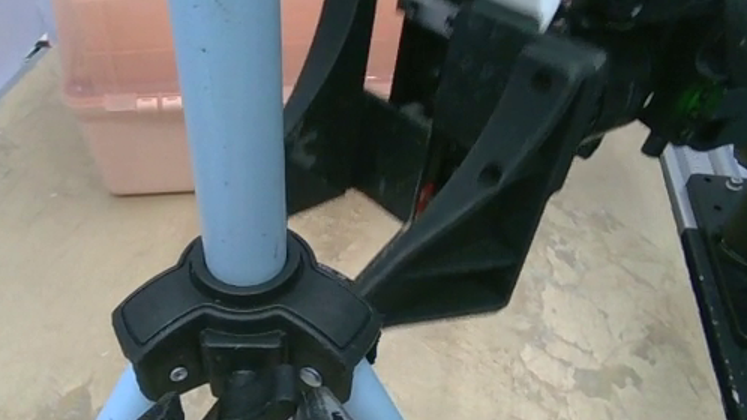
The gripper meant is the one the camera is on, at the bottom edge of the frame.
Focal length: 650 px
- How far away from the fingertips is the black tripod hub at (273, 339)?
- 1.8 cm
